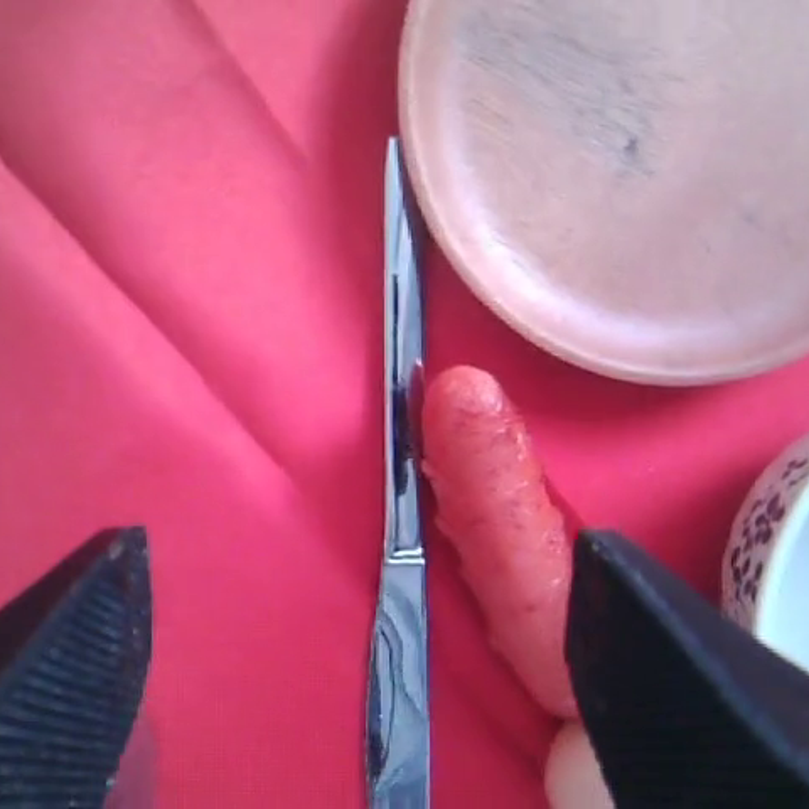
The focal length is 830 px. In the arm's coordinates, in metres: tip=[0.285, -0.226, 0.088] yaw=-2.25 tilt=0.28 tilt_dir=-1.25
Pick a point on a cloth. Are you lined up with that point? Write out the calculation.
Cloth: pixel (101, 209)
Where the gripper would land: (305, 442)
Gap right in the picture ≈ -0.051 m
Gap up in the picture ≈ 0.059 m
Picture right, in the arm's axes = (cos(yaw), sin(yaw)) = (cos(-2.25), sin(-2.25)) = (-0.628, -0.778)
Picture up, in the arm's axes = (-sin(yaw), cos(yaw)) = (0.778, -0.628)
Move = gap right × picture right + gap up × picture up = -0.051 × (-0.628, -0.778) + 0.059 × (0.778, -0.628) = (0.078, 0.003) m
Target = tip + move = (0.285, -0.226) + (0.078, 0.003) = (0.363, -0.223) m
Distance to move = √(0.078² + 0.003²) = 0.078 m
Lined up (within 0.02 m)? 0.078 ≥ 0.02, so no
